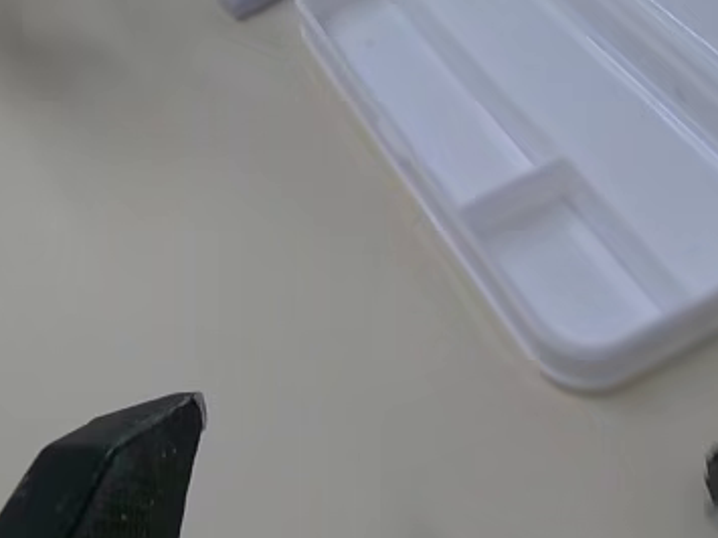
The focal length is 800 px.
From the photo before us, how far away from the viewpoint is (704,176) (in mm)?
221

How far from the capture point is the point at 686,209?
21.6 centimetres

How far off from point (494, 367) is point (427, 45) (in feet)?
0.43

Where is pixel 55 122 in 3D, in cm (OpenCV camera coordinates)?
(-11.4, -5.5, 31.2)

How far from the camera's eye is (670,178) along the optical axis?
22.3 cm

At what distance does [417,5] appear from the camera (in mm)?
299

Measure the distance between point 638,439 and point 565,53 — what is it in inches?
5.43

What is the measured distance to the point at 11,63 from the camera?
34.5 cm

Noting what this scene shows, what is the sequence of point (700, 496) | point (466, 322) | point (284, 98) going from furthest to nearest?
point (284, 98), point (466, 322), point (700, 496)

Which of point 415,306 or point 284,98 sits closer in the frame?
point 415,306

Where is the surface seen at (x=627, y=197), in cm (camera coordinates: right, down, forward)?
(7.6, -2.0, 22.3)

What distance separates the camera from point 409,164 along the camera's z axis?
251mm

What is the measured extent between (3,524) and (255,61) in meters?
0.26

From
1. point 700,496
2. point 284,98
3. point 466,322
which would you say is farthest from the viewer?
point 284,98

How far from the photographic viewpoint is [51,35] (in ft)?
1.15

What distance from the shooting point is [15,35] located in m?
0.36

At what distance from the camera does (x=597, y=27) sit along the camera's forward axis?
26.9 centimetres

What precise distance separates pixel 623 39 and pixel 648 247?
0.277 ft

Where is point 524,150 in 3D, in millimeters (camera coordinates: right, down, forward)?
(51, -36, 244)

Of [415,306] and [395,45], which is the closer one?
[415,306]

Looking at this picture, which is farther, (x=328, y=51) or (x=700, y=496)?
(x=328, y=51)

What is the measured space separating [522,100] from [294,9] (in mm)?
111

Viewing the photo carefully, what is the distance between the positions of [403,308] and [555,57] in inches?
4.14
